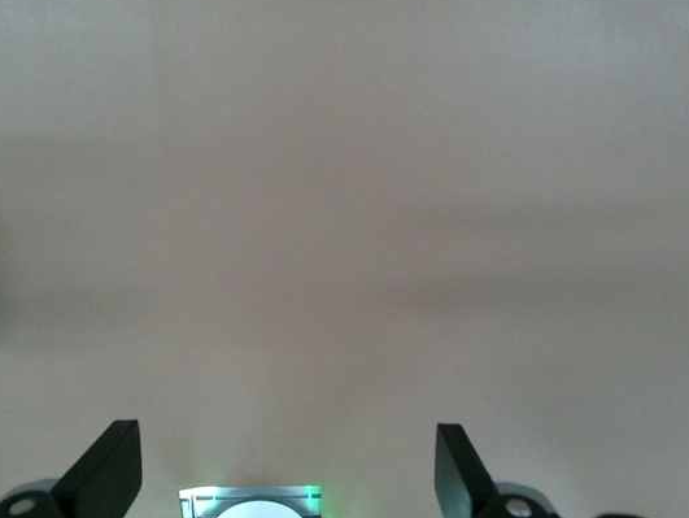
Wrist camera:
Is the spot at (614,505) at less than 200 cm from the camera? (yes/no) Yes
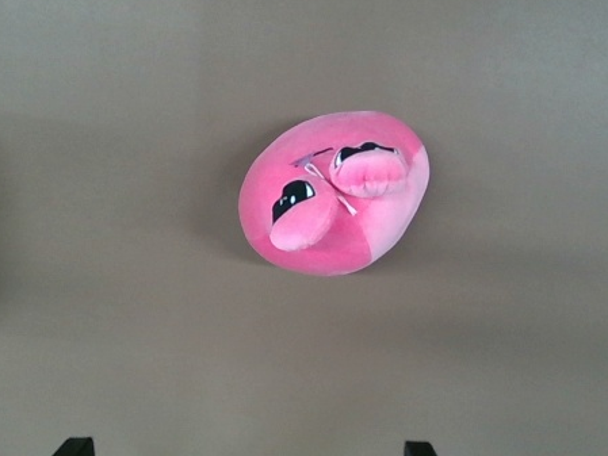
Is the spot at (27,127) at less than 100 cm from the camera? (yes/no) Yes
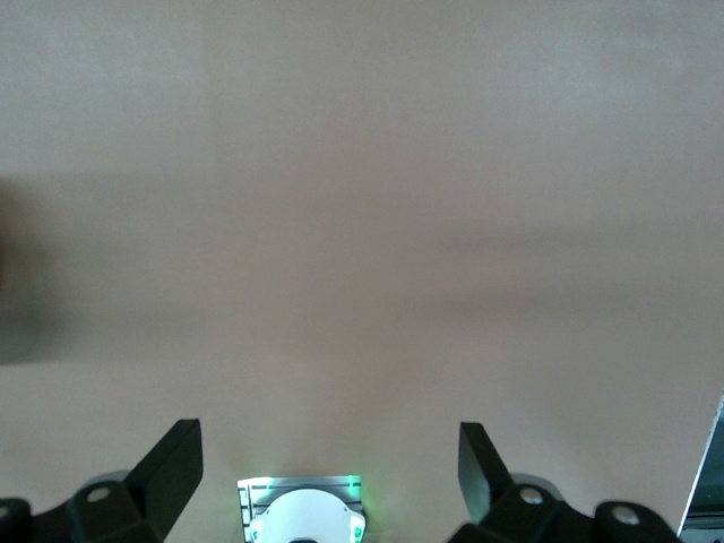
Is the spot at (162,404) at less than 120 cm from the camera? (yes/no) Yes
